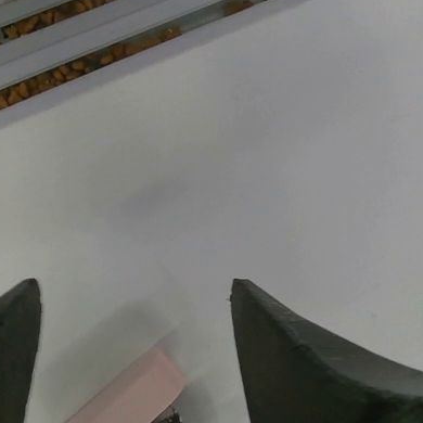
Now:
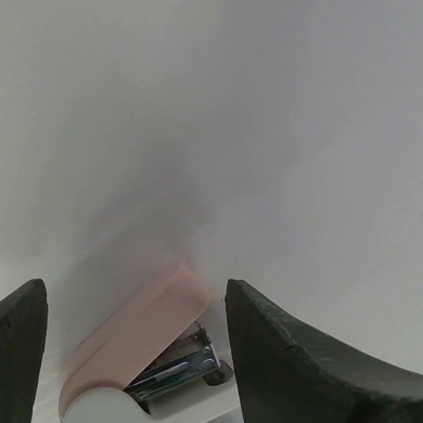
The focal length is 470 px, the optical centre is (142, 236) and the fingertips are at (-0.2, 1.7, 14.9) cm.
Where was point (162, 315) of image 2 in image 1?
[140, 399]
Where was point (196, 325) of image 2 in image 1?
[171, 410]
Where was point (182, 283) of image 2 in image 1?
[160, 368]
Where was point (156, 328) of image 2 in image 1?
[134, 410]
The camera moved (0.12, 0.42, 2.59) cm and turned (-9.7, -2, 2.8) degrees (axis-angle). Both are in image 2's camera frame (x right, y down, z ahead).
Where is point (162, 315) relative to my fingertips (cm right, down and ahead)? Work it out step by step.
Same point in image 1: (140, 399)
Lens distortion: small
Corrected for the turn = (140, 399) rotated by (9.7, 2, -2.8) degrees = (162, 314)
Disparity in y = 314 - 315 = -1 px, too small to triangulate
Estimated depth: about 15.1 cm
Right of the camera = (x - centre x) * depth / focal length = (162 - 142) * 15.1 / 470 = 0.6 cm
Down from the camera = (y - centre y) * depth / focal length = (315 - 236) * 15.1 / 470 = 2.5 cm
Offset = (right, down, depth) - fingertips = (0.6, 2.5, 15.1) - (-0.2, 1.7, 14.9) = (0.8, 0.8, 0.2) cm
Between the fingers? yes
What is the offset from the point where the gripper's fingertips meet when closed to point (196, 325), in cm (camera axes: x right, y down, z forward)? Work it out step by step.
Same point in image 1: (171, 410)
Lens distortion: small
Corrected for the turn = (171, 410) rotated by (9.7, 2, -2.8) degrees = (192, 323)
Disparity in x = 192 - 196 = -4 px, too small to triangulate
Estimated depth: about 16.1 cm
Right of the camera = (x - centre x) * depth / focal length = (196 - 142) * 16.1 / 470 = 1.8 cm
Down from the camera = (y - centre y) * depth / focal length = (325 - 236) * 16.1 / 470 = 3.0 cm
Offset = (right, down, depth) - fingertips = (1.8, 3.0, 16.1) - (-0.2, 1.7, 14.9) = (2.0, 1.3, 1.2) cm
Between the fingers? maybe
